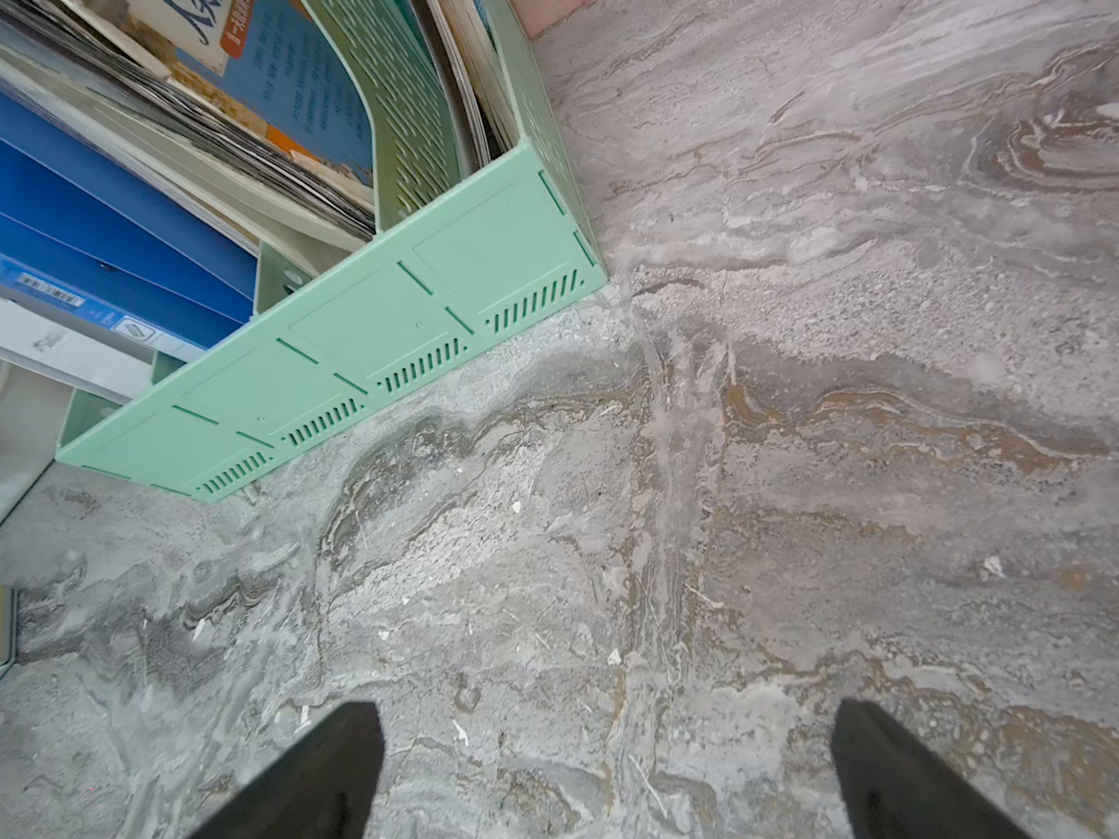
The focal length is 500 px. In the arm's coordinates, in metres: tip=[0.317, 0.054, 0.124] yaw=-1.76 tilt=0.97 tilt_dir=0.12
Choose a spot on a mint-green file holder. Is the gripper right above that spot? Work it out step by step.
Mint-green file holder: pixel (483, 259)
Going straight down, the gripper lands at: (736, 713)
Offset right in the image ≈ -0.097 m
Offset up in the image ≈ 0.191 m
Image right, in the arm's axes = (cos(yaw), sin(yaw)) = (cos(-1.76), sin(-1.76)) = (-0.188, -0.982)
Image up, in the arm's axes = (-sin(yaw), cos(yaw)) = (0.982, -0.188)
Move = offset right · image right + offset up · image up = -0.097 · (-0.188, -0.982) + 0.191 · (0.982, -0.188) = (0.206, 0.059) m
Goal = tip + move = (0.317, 0.054) + (0.206, 0.059) = (0.523, 0.113) m
Distance to move = √(0.206² + 0.059²) = 0.214 m
Lined up (within 0.02 m)? 0.214 ≥ 0.02, so no
